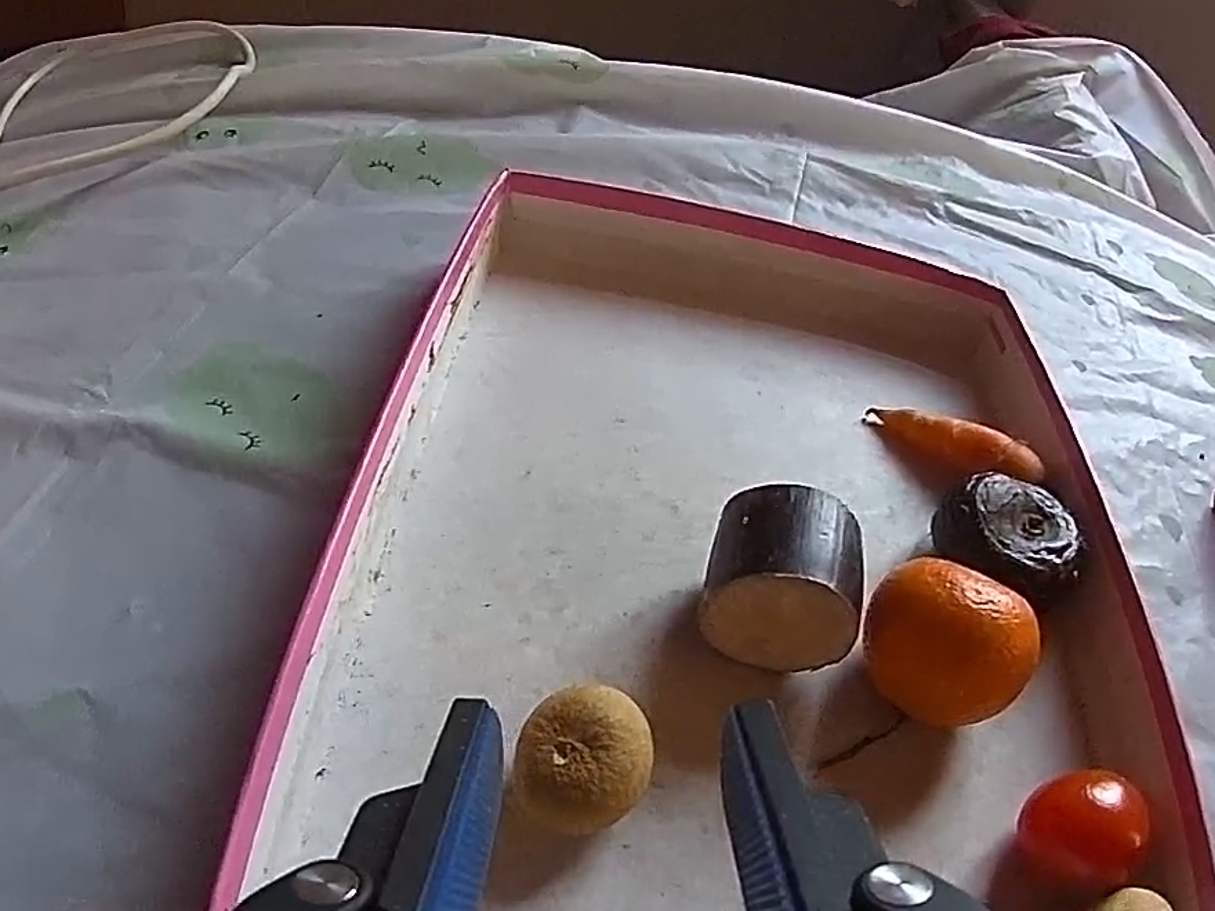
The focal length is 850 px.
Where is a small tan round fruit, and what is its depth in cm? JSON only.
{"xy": [586, 744], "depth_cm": 14.5}
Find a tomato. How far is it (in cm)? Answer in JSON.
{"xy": [1084, 826], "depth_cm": 14.8}
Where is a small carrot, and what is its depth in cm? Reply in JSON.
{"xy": [969, 446], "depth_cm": 23.6}
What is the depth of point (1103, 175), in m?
0.543
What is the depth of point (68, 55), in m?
0.386
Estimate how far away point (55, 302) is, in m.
0.249
